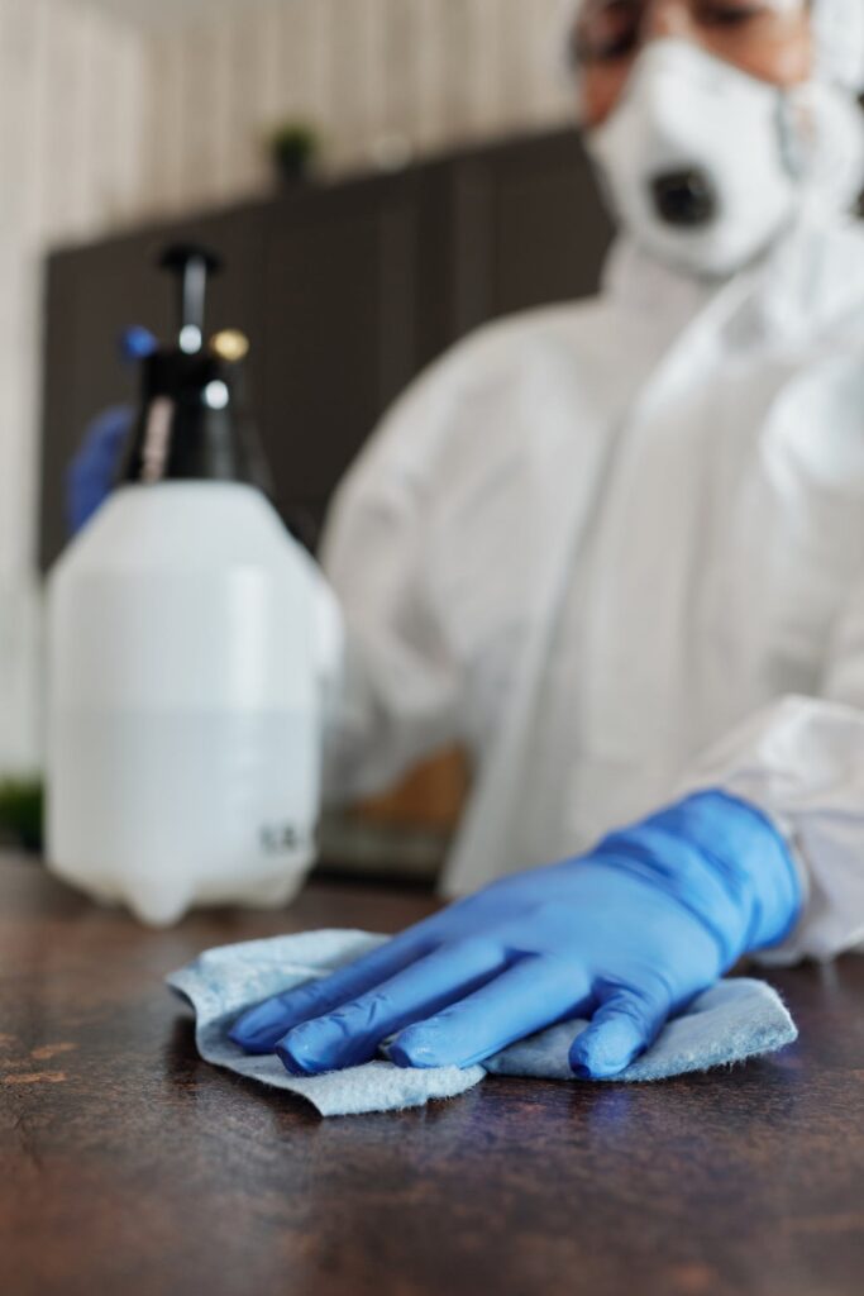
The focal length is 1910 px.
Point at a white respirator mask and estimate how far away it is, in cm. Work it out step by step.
Position in the image: (701, 160)
Endpoints: (654, 41), (740, 266)
Size in the image = sqrt((740 - 654)^2 + (266 - 41)^2) = 241 px
Physical size: about 14.8 cm
Depth = focal length * physical size / size in the image = 1910 * 14.8 / 241 = 117.3 cm
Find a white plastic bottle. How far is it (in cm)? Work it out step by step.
Position in the image: (182, 670)
Endpoints: (172, 919), (187, 323)
Size in the image = sqrt((187 - 172)^2 + (919 - 323)^2) = 596 px
Physical size: about 26.0 cm
Depth = focal length * physical size / size in the image = 1910 * 26.0 / 596 = 83.3 cm
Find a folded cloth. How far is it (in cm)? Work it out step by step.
Position in the image: (395, 1086)
Endpoints: (172, 987), (784, 1044)
Size in the image = sqrt((784 - 172)^2 + (1044 - 987)^2) = 615 px
Physical size: about 19.5 cm
Depth = focal length * physical size / size in the image = 1910 * 19.5 / 615 = 60.6 cm
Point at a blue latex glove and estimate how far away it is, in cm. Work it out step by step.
Position in the image: (553, 952)
Endpoints: (247, 1048), (795, 866)
Size in the image = sqrt((795 - 247)^2 + (1048 - 866)^2) = 577 px
Physical size: about 20.1 cm
Depth = focal length * physical size / size in the image = 1910 * 20.1 / 577 = 66.5 cm
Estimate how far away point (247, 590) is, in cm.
82.9
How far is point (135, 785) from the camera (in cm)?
81.9
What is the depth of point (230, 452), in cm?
86.2
